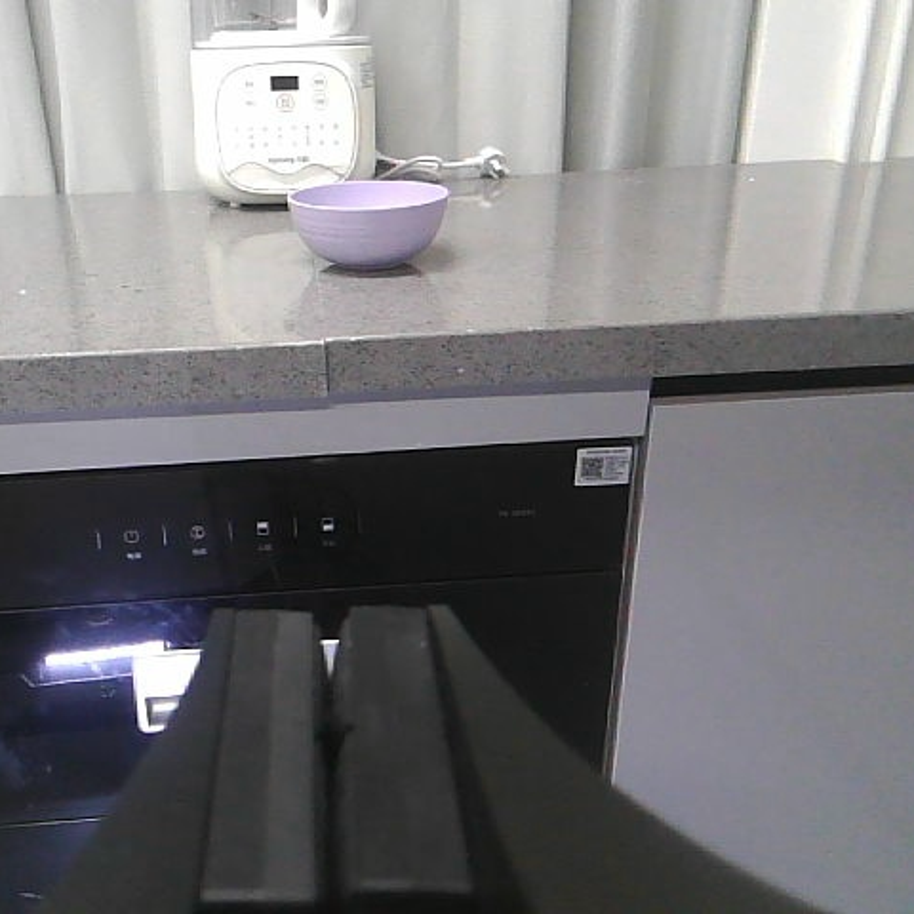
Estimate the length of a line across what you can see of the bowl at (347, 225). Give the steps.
True size ≈ 11.6 cm
Opposite edges: (296, 225), (438, 225)
Apparent size = 438 − 296 = 142 px
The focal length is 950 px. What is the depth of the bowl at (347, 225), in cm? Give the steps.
Depth = focal length × true size ÷ apparent size = 950 × 11.6 ÷ 142 = 77.6 cm
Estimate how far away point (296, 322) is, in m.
0.667
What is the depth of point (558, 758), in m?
0.083
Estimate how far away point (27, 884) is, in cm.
81.6
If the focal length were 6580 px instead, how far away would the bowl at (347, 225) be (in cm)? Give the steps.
Depth = focal length × true size ÷ apparent size = 6580 × 11.6 ÷ 142 = 537.5 cm
